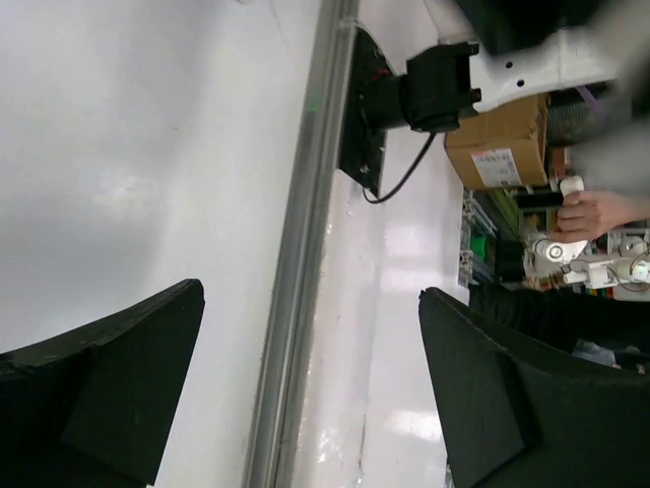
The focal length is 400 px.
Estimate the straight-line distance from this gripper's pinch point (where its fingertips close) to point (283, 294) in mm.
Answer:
252

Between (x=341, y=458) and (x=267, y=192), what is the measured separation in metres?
0.33

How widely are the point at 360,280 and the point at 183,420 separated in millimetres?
274

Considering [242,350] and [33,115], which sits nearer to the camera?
[33,115]

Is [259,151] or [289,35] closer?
[259,151]

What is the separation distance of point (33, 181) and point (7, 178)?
0.01 meters

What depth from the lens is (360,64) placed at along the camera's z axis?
1.638 ft

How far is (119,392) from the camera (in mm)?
92

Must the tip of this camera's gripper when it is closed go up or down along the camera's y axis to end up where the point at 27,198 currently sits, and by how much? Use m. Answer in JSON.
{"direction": "up", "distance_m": 0.044}

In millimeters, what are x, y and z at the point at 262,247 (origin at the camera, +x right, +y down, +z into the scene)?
(-58, 0, 372)

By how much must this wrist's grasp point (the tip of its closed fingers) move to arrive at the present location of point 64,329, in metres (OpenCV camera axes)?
(-0.148, 0.032, 0.084)

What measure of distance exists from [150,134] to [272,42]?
0.18 meters

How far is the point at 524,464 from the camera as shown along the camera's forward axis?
0.237 ft

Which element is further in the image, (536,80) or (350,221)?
(350,221)

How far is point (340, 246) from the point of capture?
472mm

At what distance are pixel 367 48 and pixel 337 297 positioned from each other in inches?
12.72

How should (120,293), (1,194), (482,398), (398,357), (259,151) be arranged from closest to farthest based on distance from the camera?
(482,398) < (1,194) < (120,293) < (259,151) < (398,357)

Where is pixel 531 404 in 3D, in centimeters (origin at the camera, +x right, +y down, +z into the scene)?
(3.6, 2.7, 6.8)

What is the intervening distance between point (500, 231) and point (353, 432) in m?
0.75

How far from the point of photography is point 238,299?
34.7 cm

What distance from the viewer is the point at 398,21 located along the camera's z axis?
1.993 feet

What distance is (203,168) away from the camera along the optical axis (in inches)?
12.54

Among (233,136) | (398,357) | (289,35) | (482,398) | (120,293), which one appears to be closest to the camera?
(482,398)

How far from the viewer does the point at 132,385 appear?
0.322 ft

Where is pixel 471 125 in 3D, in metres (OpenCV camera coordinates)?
(0.281, -0.234, 0.761)

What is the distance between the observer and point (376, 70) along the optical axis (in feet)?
1.75

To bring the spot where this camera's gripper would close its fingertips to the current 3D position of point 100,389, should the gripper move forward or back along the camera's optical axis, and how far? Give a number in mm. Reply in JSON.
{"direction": "back", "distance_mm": 65}
